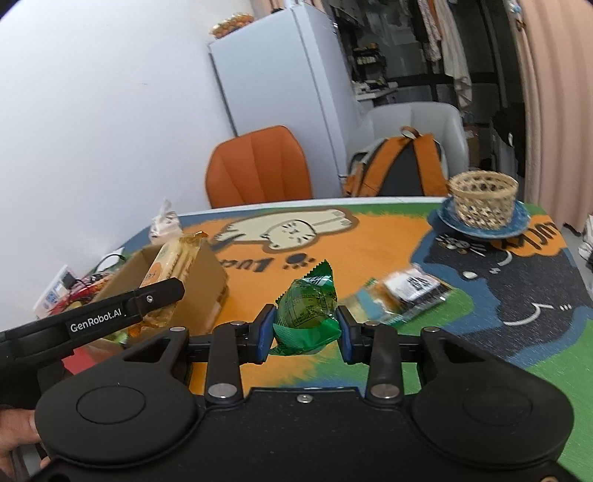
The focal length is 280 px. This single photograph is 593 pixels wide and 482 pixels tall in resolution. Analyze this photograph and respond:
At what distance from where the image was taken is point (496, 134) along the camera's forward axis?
1.340 metres

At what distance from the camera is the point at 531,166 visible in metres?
1.121

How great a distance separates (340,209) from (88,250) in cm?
82.5

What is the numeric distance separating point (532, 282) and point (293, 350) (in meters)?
0.333

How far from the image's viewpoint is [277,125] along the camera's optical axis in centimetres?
120.5

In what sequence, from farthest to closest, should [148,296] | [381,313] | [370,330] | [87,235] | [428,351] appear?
[87,235]
[381,313]
[148,296]
[370,330]
[428,351]

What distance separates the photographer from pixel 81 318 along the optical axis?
10.9 cm

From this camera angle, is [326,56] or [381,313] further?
[326,56]

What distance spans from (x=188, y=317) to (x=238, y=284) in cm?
15.2

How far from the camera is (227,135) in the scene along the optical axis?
1287 mm

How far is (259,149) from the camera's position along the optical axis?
1198 mm

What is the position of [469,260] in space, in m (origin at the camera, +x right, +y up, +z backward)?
(0.235, -0.023, -0.344)

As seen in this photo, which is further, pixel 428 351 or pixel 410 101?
pixel 410 101

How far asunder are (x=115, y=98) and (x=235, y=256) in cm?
83.4

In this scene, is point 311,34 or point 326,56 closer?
point 311,34

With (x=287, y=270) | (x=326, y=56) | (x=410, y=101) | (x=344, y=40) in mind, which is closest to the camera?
(x=287, y=270)

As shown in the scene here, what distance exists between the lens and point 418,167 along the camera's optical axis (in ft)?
2.482

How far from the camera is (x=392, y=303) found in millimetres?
294

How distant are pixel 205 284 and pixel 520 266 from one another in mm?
432

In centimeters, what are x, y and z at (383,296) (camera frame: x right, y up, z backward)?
(9.0, -5.8, -30.3)

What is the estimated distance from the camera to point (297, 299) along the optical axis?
0.135 meters

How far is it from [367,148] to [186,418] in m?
1.004

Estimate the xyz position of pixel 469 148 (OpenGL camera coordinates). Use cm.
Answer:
(161.4, 94.0, -224.9)
